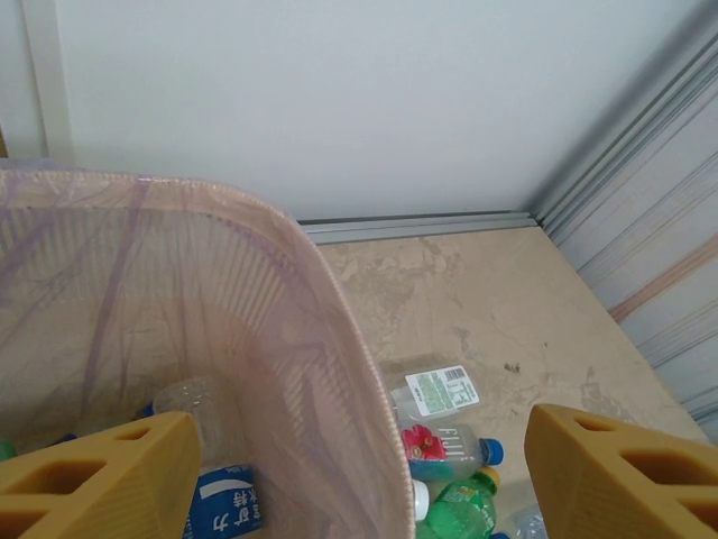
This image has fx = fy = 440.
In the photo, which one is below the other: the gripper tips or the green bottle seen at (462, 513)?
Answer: The green bottle seen at (462, 513).
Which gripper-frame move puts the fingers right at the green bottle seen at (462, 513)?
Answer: Right by 11 cm / down by 35 cm / forward by 22 cm.
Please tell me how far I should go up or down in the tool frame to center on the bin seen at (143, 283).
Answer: Down by 7 cm.
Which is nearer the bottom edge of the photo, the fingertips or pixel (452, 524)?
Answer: Pixel (452, 524).
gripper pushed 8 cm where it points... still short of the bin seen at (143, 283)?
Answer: Yes.
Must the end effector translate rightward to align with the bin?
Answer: No.
